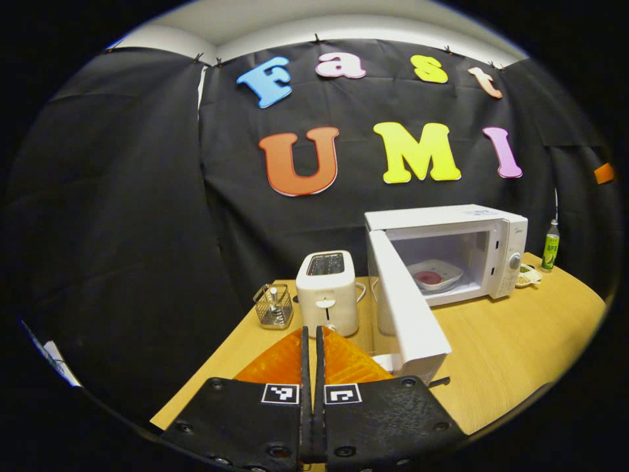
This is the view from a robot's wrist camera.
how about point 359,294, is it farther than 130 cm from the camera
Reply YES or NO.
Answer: NO
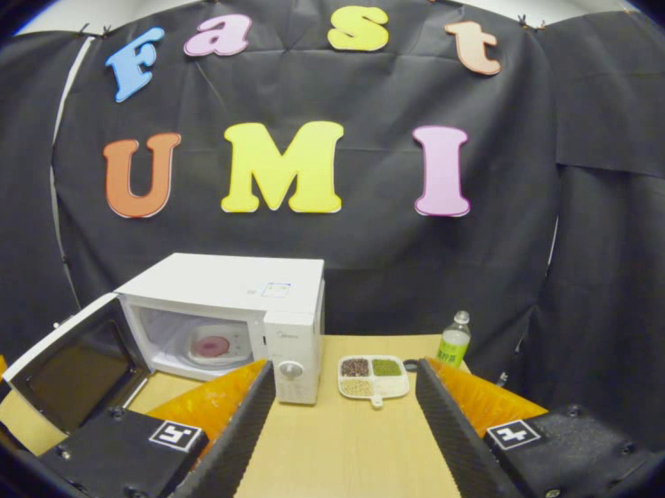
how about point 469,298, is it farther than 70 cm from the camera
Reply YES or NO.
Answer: YES
